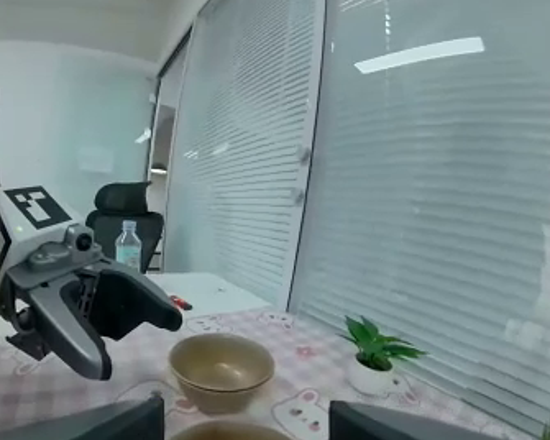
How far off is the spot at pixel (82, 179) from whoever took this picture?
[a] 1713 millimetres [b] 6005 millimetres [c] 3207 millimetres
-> [a] 1713 millimetres
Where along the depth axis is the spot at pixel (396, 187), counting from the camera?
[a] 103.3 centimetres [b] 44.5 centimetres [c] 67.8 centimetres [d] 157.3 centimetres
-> [b] 44.5 centimetres
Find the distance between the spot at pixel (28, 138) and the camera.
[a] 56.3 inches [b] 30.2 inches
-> [a] 56.3 inches
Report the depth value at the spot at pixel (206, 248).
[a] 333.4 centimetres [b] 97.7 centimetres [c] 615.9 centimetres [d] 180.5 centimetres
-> [b] 97.7 centimetres
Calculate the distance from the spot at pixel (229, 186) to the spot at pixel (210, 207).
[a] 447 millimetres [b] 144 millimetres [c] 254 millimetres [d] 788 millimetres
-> [b] 144 millimetres
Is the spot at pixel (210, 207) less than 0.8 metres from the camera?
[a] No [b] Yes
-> [a] No
